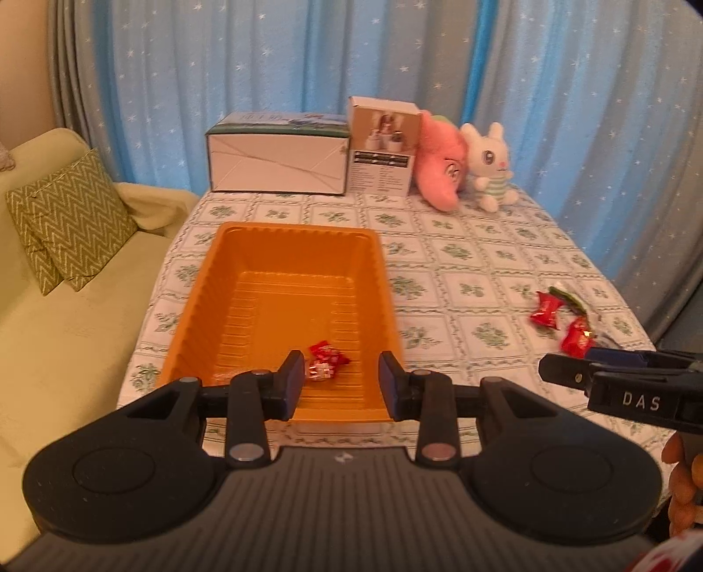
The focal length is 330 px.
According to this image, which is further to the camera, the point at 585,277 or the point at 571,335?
the point at 585,277

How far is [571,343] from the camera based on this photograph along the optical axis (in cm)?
36.5

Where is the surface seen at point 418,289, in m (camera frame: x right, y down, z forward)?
(0.108, 0.017, 0.459)

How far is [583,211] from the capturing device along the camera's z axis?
0.85m

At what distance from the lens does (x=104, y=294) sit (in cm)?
81.9

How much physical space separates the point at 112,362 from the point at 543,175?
4.421ft

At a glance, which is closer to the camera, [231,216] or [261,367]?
[261,367]

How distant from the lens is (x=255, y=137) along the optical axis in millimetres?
559

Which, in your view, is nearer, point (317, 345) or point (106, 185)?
point (317, 345)

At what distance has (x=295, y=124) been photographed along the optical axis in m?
0.60

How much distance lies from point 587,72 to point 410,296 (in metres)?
0.88

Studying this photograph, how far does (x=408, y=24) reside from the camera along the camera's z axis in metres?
0.65

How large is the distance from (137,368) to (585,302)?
2.134 ft

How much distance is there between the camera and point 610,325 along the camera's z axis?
0.43 meters

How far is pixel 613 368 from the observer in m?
0.14

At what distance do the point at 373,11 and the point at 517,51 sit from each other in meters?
0.39

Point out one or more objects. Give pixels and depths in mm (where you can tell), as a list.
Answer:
- green zigzag cushion (66, 220): 767 mm
- white box (277, 165): 599 mm
- sofa (53, 352)
- orange tray (207, 282): 344 mm
- pink plush (442, 165): 636 mm
- table (462, 247): 548 mm

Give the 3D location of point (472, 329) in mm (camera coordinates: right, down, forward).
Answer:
(172, 69, 408)
